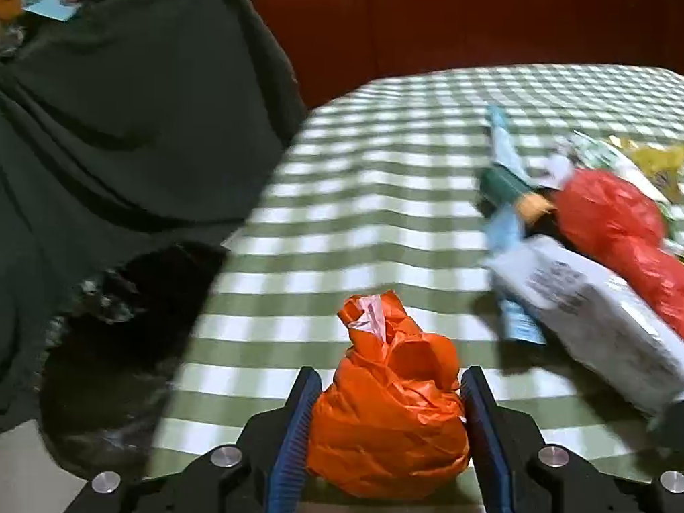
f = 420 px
Hey, how wide's the red bag at pixel (386, 429)?
(a) 0.7 inches (b) 1.3 inches

(b)

Which is farther from the spot the photo was taken from, the red bag at pixel (386, 429) or the dark cloth at pixel (140, 129)?
(a) the red bag (b) the dark cloth

(b)

Determine the distance from the red bag at pixel (386, 429) to the dark cloth at pixel (140, 129).
(a) 101.8 inches (b) 53.1 inches (c) 195.1 inches

(b)

